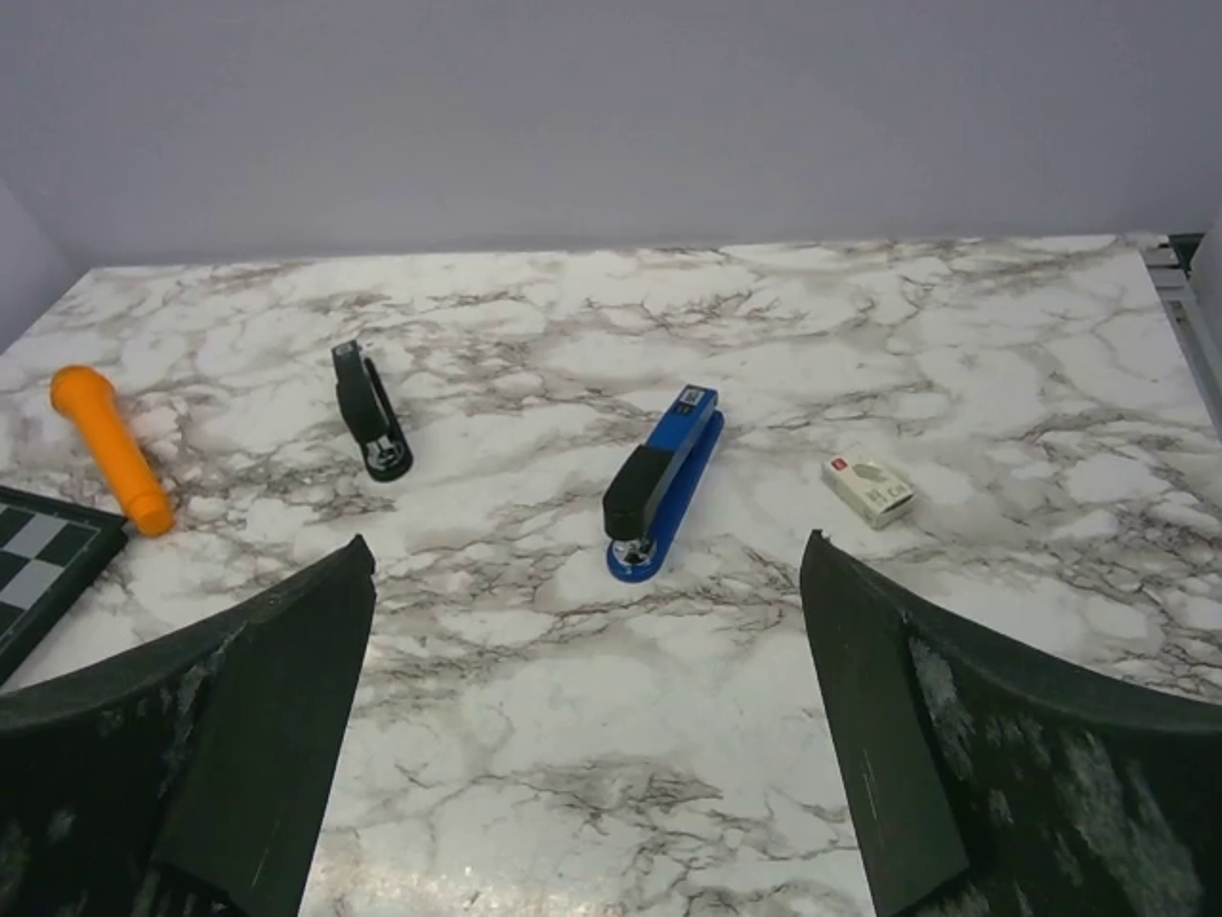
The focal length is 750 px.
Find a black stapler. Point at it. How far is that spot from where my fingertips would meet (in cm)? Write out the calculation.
Where the fingertips would meet: pixel (585, 561), depth ≈ 14.9 cm
Black stapler: pixel (367, 409), depth ≈ 54.5 cm
Ahead = object depth - fingertip depth = 54.5 - 14.9 = 39.6 cm
Right of the fingertips ≈ -17.5 cm
Down from the fingertips ≈ -5.8 cm
Total distance = √(ahead² + right² + down²) = √(39.6² + (-17.5)² + (-5.8)²) = 43.7 cm
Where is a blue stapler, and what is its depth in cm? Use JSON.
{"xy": [646, 497], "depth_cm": 45.1}
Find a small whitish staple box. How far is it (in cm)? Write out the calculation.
Pixel: (863, 482)
Opposite edges: (837, 454), (898, 515)
Size in the image = √((898 - 837)² + (515 - 454)²) = 86 px
Actual size ≈ 5.7 cm
Depth = focal length × actual size / size in the image = 750 × 5.7 / 86 = 49.7 cm
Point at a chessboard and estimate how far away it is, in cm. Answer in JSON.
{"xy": [58, 545], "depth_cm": 56.3}
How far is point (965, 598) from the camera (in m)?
0.44
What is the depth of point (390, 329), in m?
0.71
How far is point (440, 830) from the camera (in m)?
0.40
